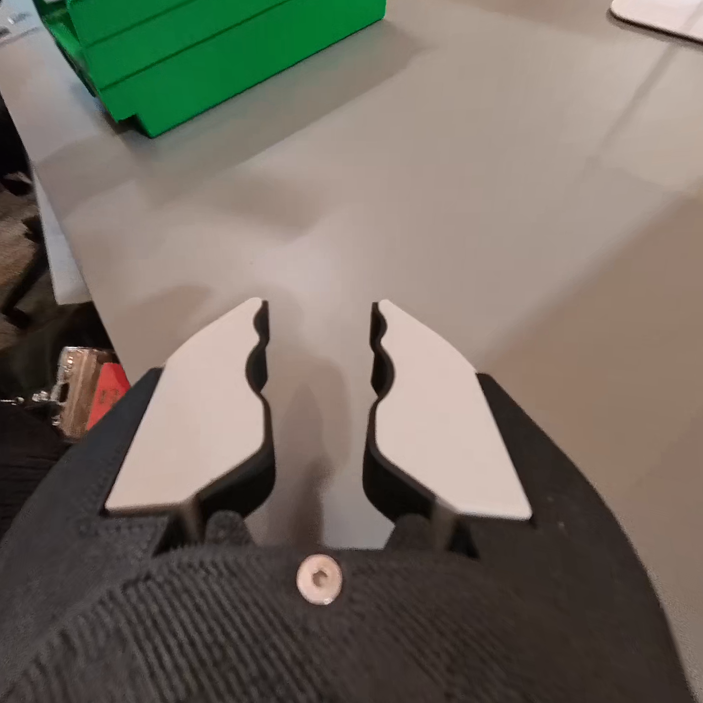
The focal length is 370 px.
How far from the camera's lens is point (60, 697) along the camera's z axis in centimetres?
4.1

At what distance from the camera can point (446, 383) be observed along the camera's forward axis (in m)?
0.094

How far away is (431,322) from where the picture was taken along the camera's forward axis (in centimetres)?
20.0

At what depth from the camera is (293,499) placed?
0.547 ft

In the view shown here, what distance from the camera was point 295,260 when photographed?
22.5 cm

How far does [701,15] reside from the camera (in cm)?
29.4

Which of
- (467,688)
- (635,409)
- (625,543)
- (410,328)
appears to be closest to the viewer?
(467,688)

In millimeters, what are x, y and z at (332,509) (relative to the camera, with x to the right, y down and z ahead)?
(-9, 67, 164)

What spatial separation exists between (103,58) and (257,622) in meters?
0.343

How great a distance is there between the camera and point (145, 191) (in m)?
0.267

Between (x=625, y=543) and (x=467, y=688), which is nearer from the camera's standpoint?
(x=467, y=688)

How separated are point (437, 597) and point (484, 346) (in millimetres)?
153

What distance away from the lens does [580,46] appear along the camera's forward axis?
298 millimetres

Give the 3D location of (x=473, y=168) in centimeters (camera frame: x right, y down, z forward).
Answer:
(8.1, -12.5, 24.8)

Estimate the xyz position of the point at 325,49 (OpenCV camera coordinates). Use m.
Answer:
(-0.026, -0.295, 0.335)

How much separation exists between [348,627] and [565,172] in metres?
0.277

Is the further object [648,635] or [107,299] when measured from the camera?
[107,299]

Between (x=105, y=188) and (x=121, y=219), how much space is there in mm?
46

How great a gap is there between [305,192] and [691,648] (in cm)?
27.8

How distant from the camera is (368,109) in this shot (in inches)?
11.29

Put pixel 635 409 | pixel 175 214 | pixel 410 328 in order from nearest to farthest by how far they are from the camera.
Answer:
1. pixel 410 328
2. pixel 635 409
3. pixel 175 214

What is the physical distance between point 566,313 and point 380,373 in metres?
0.138

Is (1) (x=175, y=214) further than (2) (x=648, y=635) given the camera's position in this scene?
Yes
